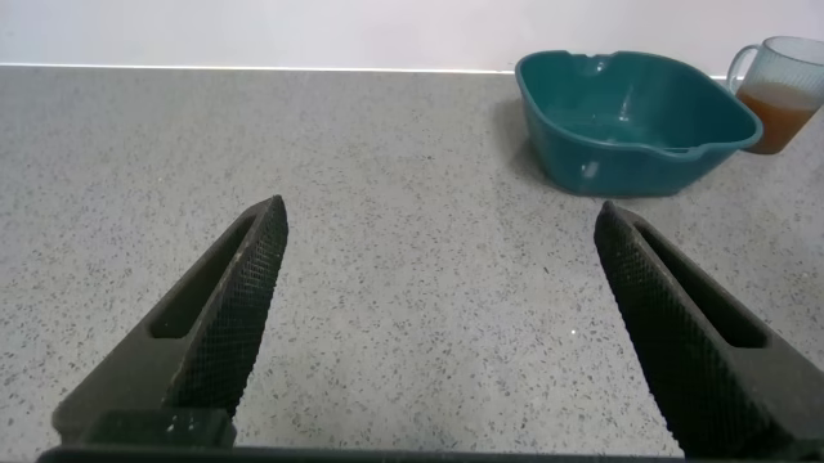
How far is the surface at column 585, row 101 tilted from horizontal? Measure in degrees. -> 66
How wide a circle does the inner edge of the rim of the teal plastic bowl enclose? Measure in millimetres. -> 213
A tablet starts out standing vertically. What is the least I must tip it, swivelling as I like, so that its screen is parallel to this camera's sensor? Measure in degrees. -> 45
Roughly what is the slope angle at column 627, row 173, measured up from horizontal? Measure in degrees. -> 71
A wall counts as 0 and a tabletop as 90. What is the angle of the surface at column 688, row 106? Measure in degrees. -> 16
